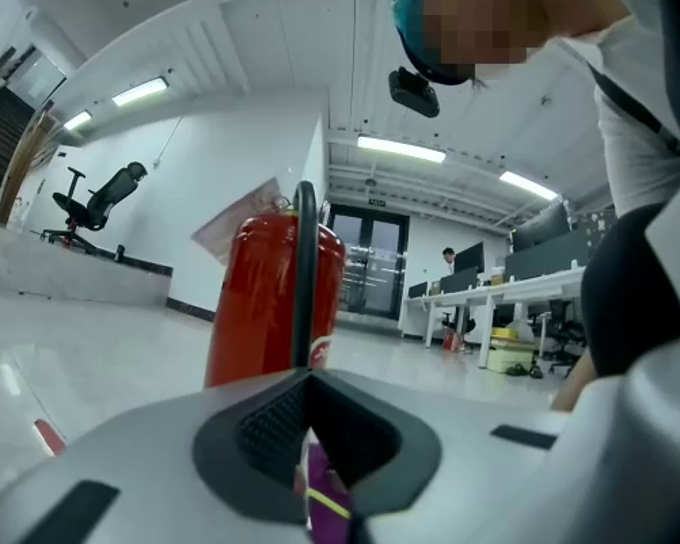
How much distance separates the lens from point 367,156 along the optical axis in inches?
122.62

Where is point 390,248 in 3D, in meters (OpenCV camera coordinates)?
(1.081, -0.491, 4.375)

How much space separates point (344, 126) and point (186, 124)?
7.075 ft

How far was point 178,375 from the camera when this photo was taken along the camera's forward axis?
500 millimetres

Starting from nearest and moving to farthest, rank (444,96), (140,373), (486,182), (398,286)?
(140,373), (444,96), (486,182), (398,286)

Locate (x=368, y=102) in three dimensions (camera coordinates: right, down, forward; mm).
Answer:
(418, -2114, 2136)

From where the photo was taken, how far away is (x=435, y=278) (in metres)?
4.179

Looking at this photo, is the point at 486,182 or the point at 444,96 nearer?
the point at 444,96

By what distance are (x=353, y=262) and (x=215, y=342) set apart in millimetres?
4163

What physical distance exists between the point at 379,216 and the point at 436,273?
173.5 cm

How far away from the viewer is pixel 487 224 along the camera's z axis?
160.89 inches

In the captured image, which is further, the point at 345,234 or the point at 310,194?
the point at 345,234

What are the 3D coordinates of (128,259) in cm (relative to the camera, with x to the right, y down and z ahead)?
(-219.5, -12.2, 147.5)

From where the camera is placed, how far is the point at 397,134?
2594 millimetres

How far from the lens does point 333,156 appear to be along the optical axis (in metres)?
3.223

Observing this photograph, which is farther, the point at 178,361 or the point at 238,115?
the point at 238,115

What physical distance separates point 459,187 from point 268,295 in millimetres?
4147

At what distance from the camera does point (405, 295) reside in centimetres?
410.9

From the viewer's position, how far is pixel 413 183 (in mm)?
3368

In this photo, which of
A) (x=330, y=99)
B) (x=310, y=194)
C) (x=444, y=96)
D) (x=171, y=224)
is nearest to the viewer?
(x=310, y=194)

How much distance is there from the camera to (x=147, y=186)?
5.390 feet

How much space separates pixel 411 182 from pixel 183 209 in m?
3.412

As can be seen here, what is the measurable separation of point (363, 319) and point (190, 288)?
3.115 metres
